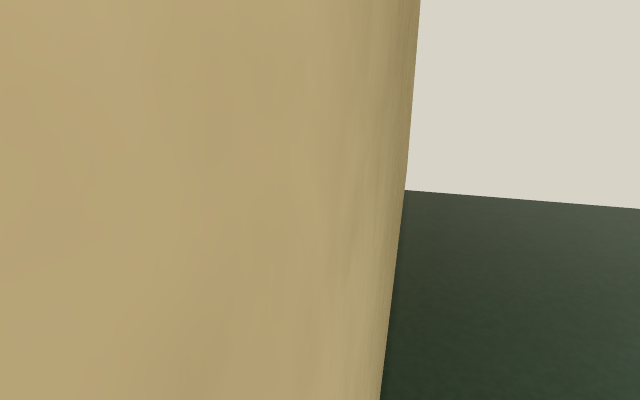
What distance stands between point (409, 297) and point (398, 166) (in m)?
1.375

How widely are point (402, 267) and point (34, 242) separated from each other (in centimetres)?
397.3

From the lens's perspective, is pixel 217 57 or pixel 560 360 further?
pixel 560 360

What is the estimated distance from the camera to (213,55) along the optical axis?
180 millimetres

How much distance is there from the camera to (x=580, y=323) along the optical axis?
3352mm

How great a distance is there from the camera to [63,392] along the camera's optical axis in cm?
11.4

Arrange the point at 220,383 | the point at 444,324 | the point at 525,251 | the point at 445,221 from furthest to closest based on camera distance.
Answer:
the point at 445,221 → the point at 525,251 → the point at 444,324 → the point at 220,383

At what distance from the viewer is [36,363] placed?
4.13 inches

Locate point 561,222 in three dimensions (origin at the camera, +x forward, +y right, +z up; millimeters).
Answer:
(4802, 2183, -203)

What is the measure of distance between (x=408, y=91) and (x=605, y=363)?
1.943 m

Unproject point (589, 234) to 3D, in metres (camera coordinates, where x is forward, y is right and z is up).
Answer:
(4.575, 2.321, -0.297)

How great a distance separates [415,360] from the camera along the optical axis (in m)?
2.994

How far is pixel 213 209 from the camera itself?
0.192m

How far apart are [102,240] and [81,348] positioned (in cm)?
2.4

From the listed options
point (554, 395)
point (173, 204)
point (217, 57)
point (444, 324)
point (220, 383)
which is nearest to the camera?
point (173, 204)

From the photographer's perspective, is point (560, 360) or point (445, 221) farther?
point (445, 221)

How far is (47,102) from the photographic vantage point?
10.2cm

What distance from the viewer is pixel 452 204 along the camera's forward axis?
516.0 cm

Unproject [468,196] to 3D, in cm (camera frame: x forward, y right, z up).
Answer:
(536.5, 149.9, 3.5)

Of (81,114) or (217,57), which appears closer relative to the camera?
(81,114)

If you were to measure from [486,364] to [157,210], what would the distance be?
3.124 m

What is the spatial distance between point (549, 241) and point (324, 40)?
14.795ft

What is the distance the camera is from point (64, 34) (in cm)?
10.5
